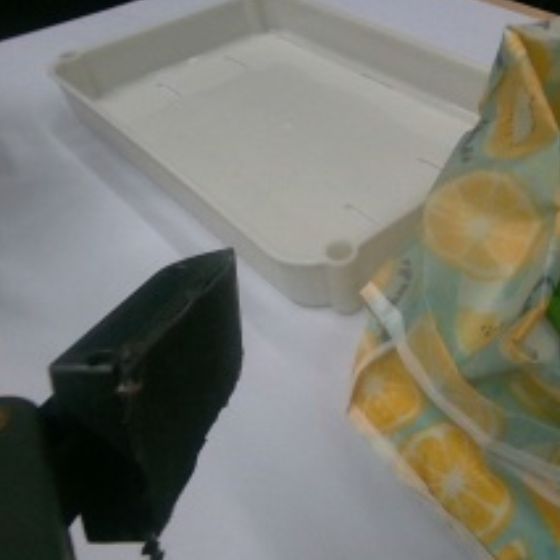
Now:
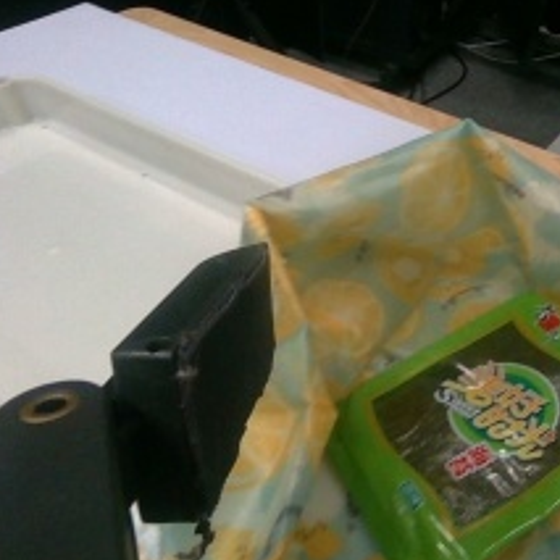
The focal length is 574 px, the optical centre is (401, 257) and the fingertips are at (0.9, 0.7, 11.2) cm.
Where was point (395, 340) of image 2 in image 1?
out of view
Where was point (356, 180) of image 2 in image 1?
out of view
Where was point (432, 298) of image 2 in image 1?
out of view
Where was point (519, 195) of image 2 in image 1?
out of view
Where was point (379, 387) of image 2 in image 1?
out of view
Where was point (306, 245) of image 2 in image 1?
[551, 87]
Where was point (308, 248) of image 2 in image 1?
[549, 96]
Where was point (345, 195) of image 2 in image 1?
out of view
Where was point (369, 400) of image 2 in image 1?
out of view
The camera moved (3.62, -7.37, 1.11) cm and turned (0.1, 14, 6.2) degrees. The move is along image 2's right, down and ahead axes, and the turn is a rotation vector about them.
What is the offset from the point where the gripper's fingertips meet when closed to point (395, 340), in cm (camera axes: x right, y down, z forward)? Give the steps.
Match in image 1: out of view, so can't triangulate
Depth: about 31.6 cm
Right of the camera = (x - centre x) * depth / focal length = (395 - 401) * 31.6 / 574 = -0.3 cm
Down from the camera = (y - centre y) * depth / focal length = (340 - 257) * 31.6 / 574 = 4.6 cm
From the fingertips = (right, down, depth) - fingertips = (-0.3, 4.6, 31.6) - (0.9, 0.7, 11.2) = (-1.2, 3.9, 20.4) cm
Between the fingers? no
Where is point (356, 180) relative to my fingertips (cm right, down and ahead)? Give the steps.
Match in image 1: out of view, so can't triangulate
Depth: about 24.0 cm
Right of the camera = (x - centre x) * depth / focal length = (356 - 401) * 24.0 / 574 = -1.9 cm
Down from the camera = (y - centre y) * depth / focal length = (180 - 257) * 24.0 / 574 = -3.2 cm
From the fingertips = (right, down, depth) - fingertips = (-1.9, -3.2, 24.0) - (0.9, 0.7, 11.2) = (-2.8, -3.9, 12.8) cm
Between the fingers? no
